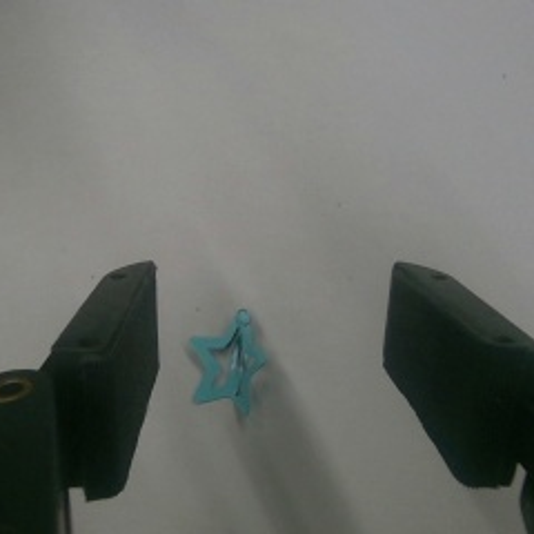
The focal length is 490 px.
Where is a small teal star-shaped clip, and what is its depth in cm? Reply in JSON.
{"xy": [230, 372], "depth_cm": 14.7}
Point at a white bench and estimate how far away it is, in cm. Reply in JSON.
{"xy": [308, 134], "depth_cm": 17.8}
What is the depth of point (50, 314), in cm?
15.7
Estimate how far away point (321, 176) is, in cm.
17.2
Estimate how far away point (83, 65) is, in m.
0.196
